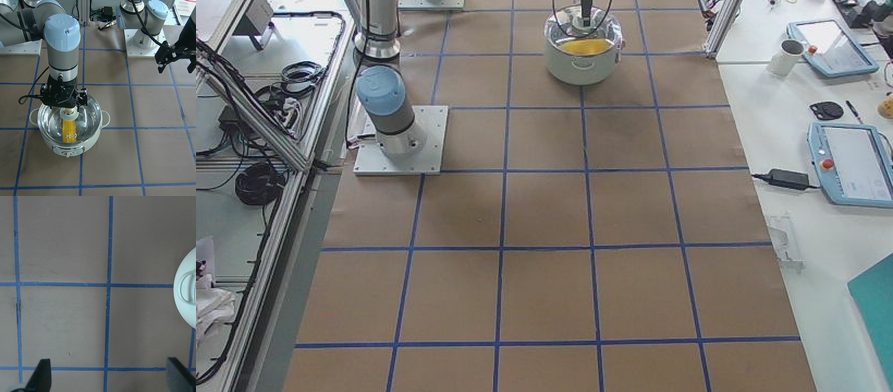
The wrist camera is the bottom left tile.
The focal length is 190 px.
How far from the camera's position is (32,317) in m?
0.509

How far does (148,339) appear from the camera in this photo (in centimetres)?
53.2

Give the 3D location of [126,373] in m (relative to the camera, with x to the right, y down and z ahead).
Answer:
(0.080, 0.229, 0.543)

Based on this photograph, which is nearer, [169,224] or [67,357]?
[169,224]

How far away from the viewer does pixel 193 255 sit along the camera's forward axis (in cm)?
44.6

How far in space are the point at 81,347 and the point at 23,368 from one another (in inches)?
6.93

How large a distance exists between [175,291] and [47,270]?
1.106 ft

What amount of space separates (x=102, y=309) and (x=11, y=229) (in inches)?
12.34

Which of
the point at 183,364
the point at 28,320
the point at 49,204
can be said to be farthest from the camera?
the point at 183,364

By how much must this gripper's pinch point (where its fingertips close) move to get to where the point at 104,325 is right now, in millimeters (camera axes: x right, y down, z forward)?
(10, 29, 360)

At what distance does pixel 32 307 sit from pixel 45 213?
0.820ft

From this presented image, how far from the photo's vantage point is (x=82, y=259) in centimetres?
49.5

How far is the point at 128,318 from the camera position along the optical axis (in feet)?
1.711

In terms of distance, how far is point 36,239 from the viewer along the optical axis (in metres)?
0.483

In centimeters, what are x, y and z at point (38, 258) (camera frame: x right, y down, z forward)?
(-15.6, -9.2, 49.0)

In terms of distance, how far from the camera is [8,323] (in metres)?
0.509

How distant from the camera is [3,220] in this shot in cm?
47.3

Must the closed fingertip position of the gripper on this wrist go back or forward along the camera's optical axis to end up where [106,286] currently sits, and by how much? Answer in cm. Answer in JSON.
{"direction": "forward", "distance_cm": 34.7}

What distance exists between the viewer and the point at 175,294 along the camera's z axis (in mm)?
489

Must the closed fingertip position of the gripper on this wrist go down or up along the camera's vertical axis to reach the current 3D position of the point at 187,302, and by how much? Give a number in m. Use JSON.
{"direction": "up", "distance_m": 0.040}

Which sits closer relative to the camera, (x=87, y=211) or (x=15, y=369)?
(x=87, y=211)

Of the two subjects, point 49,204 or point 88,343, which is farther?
point 88,343

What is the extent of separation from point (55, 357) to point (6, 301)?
20.3 centimetres

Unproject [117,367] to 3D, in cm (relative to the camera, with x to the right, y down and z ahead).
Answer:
(5.4, 21.0, 54.0)

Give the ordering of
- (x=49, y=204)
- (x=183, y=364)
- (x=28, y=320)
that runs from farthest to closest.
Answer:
1. (x=183, y=364)
2. (x=28, y=320)
3. (x=49, y=204)

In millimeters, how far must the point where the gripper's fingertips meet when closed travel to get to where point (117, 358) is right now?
398

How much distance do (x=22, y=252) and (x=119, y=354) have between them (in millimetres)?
383
